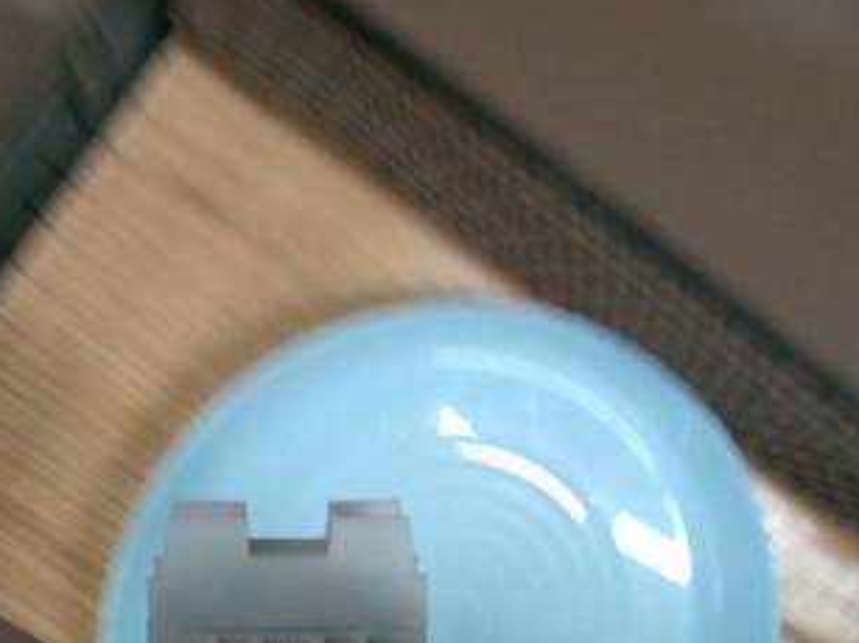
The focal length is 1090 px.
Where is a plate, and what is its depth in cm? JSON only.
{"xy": [580, 504], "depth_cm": 28.0}
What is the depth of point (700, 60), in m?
0.458
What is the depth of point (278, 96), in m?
0.266
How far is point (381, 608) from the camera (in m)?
0.159
